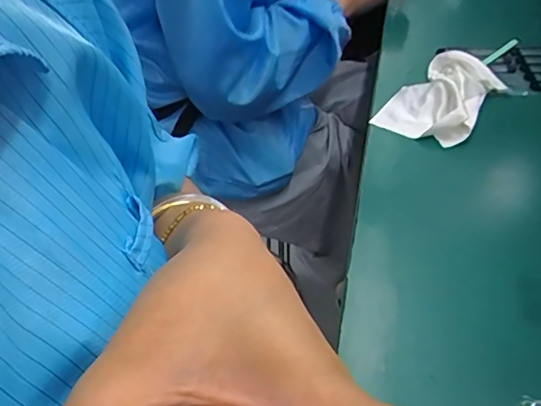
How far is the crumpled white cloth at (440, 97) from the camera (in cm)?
53.5
